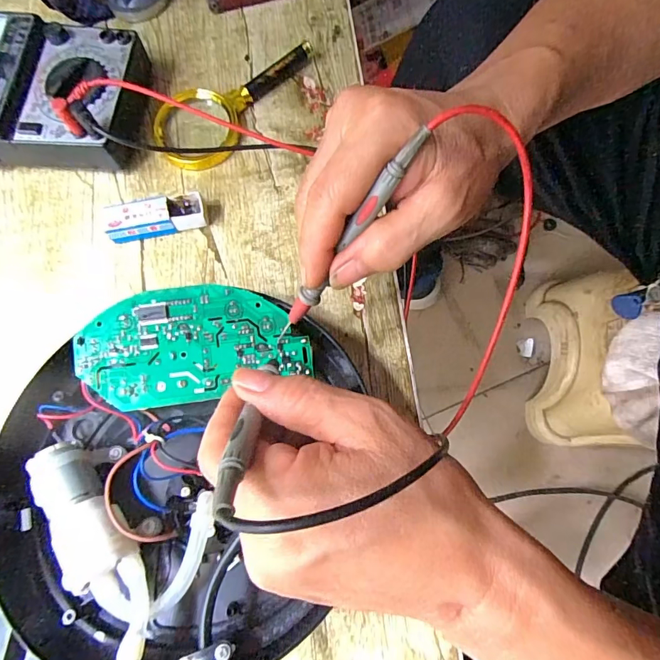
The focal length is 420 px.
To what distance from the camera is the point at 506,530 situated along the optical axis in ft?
0.532

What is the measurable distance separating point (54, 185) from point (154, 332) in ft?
0.597

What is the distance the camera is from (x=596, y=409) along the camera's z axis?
0.605m

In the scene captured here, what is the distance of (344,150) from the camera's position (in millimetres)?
193

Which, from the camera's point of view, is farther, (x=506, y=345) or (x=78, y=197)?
(x=506, y=345)

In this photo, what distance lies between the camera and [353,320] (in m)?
0.313

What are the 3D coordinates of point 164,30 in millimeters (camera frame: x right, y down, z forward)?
(-150, -270, 382)

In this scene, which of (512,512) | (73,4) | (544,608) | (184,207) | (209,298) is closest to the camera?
(544,608)

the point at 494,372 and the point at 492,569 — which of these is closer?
the point at 492,569

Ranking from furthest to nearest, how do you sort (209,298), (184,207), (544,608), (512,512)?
1. (512,512)
2. (184,207)
3. (209,298)
4. (544,608)

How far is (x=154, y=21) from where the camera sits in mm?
386

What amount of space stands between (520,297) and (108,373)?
75.2 cm

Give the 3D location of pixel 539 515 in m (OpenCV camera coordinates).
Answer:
(0.354, 0.313, 0.717)

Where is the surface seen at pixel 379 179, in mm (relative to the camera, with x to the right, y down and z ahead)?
(23, -69, 195)

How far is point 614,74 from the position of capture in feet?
0.879

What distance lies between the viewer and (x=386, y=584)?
0.493 ft

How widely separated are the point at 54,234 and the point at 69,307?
6.3cm

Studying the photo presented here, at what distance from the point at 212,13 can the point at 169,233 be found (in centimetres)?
22.2

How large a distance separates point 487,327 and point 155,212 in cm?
66.0

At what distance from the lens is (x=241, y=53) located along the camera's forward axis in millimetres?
377

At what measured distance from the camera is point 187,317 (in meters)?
0.272

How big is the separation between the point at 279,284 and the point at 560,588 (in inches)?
9.60

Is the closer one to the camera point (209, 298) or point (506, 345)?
point (209, 298)
